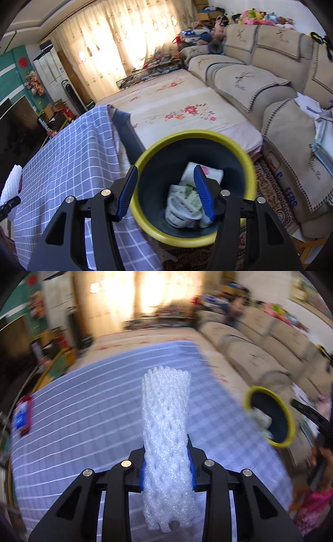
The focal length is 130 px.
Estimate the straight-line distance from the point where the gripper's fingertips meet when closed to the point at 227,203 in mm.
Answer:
75

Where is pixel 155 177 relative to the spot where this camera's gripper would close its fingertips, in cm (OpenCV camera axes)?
(-2.5, 6.3, 16.8)

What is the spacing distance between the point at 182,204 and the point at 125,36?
2.785 meters

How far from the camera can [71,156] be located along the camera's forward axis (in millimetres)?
271

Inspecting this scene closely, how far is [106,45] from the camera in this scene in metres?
1.881

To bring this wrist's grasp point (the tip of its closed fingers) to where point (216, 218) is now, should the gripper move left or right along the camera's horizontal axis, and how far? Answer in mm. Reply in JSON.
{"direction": "right", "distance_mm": 29}

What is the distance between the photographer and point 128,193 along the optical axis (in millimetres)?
85

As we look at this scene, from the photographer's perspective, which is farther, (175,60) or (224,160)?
(175,60)

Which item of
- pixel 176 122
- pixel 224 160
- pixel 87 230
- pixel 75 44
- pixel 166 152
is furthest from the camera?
pixel 75 44

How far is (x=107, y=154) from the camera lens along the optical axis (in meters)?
0.297

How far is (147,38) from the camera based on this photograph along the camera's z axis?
6.475 ft

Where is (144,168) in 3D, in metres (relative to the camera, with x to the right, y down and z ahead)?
(-0.045, 0.069, 0.266)

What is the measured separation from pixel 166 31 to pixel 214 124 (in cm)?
225.1

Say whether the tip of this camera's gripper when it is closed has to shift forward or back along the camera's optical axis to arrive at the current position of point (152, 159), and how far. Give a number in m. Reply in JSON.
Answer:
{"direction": "forward", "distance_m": 0.152}

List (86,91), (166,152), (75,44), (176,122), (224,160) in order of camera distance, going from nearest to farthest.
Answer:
1. (224,160)
2. (166,152)
3. (176,122)
4. (75,44)
5. (86,91)

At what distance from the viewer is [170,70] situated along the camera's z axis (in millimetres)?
2120

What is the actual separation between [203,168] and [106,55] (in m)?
2.752

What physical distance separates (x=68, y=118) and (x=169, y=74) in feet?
6.431

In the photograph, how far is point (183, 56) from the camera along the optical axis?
184.8 cm

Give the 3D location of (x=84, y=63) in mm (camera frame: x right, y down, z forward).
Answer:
(-1693, -1534, 1972)

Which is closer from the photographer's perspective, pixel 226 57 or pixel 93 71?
pixel 226 57

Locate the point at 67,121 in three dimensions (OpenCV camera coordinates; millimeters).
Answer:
(-1703, -263, 1743)

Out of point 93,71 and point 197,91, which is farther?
point 93,71

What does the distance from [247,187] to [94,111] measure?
45.6 cm

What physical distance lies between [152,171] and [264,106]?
2.578 feet

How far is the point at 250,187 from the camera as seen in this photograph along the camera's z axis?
0.161 metres

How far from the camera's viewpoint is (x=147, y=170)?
0.273 m
